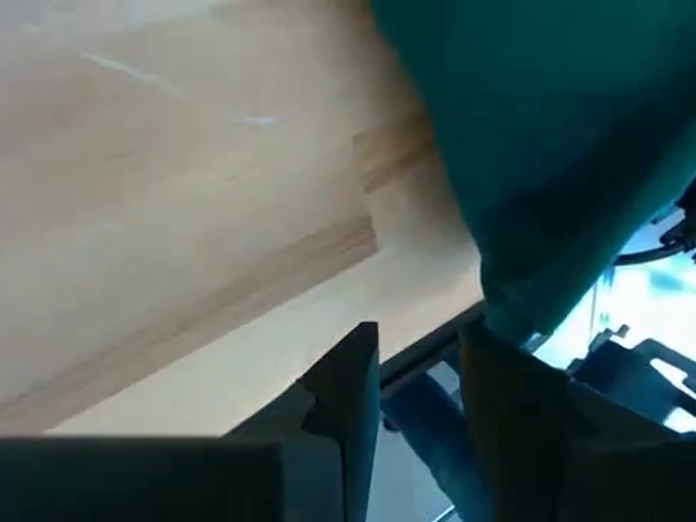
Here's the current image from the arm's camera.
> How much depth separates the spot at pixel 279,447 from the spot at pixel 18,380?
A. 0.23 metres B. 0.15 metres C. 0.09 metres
C
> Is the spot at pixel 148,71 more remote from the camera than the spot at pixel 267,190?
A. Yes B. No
B
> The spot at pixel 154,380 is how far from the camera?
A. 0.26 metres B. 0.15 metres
B
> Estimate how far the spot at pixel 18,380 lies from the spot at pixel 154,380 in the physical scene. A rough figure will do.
0.03 metres
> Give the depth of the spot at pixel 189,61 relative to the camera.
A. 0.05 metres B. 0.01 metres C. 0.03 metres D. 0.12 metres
D
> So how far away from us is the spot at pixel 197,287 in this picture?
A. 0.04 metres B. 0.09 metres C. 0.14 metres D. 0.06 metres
C
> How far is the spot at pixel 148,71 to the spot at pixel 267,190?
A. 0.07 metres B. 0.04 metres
B
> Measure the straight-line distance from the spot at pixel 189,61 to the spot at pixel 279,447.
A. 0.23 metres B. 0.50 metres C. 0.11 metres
C
